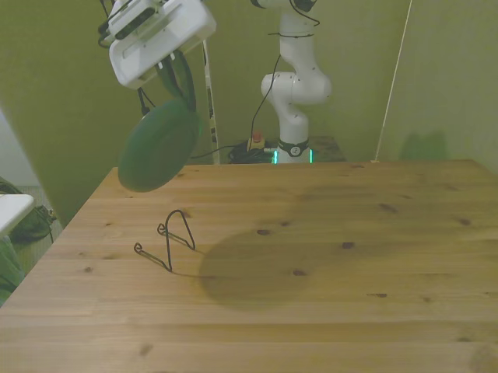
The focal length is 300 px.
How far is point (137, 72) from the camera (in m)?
0.525
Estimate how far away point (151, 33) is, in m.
0.507
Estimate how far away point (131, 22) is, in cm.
51.3
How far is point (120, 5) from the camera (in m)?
0.493
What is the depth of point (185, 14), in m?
0.479
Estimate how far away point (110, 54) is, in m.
0.531
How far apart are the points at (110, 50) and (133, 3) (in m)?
0.093
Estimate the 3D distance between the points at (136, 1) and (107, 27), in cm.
7.5
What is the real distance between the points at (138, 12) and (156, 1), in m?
0.033
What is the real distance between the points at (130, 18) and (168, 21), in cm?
6.9
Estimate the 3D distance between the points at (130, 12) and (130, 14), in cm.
0.3
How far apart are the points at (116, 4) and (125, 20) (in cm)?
2.7
